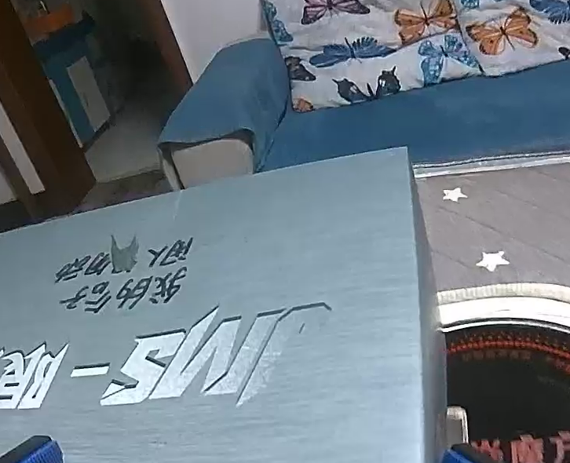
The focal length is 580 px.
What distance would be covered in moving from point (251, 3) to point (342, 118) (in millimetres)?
688

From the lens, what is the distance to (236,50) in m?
1.773

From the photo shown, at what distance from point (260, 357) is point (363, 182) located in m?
0.068

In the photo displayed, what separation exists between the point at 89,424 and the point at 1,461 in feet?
0.117

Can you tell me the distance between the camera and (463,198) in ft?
1.710

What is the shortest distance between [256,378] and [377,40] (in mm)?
1704

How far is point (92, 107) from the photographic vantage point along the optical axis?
3332 millimetres

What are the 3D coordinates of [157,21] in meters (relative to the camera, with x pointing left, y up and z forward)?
(0.462, 0.795, 2.056)

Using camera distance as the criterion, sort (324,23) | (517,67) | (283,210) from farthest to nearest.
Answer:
(324,23) > (517,67) > (283,210)

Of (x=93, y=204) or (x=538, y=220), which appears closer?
(x=538, y=220)

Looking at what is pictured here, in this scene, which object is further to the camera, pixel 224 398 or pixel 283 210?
pixel 283 210

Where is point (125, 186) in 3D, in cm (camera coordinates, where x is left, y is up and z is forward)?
(72.5, 21.5, 260.4)

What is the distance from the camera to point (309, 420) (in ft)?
0.394

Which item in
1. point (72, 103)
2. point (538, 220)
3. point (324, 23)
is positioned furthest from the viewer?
point (72, 103)

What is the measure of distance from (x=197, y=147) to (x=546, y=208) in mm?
1026

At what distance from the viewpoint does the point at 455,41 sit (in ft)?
5.520

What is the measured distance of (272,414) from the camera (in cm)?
12.4

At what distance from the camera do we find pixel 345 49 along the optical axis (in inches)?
67.82

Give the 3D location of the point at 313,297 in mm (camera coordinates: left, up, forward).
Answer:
(-7, -17, 148)

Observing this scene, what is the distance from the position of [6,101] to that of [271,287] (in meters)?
2.529

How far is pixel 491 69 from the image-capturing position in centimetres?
161.2

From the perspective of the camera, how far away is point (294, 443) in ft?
0.382

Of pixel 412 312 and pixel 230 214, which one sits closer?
pixel 412 312
